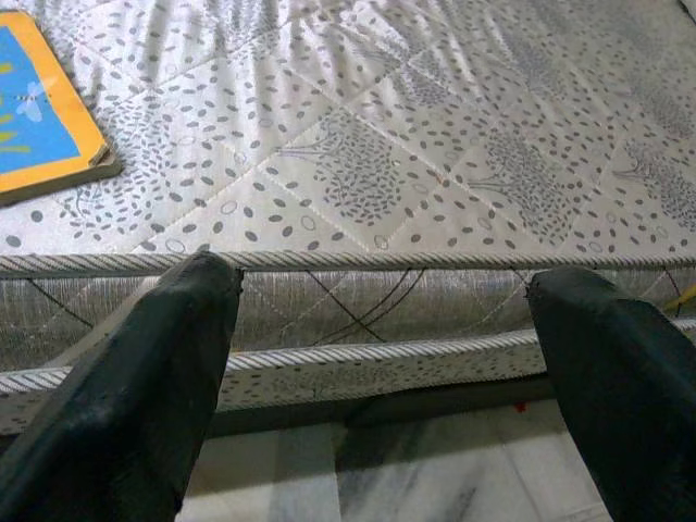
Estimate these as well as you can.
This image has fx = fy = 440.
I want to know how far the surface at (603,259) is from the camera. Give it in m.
Approximately 0.326 metres.

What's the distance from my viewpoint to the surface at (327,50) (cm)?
Approximately 37.9 centimetres.

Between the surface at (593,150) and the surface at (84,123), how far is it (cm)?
Approximately 41.0 centimetres.

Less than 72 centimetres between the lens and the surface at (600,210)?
Yes.

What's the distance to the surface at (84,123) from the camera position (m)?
Approximately 0.271 metres.

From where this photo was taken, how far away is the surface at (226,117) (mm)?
Approximately 306 millimetres.

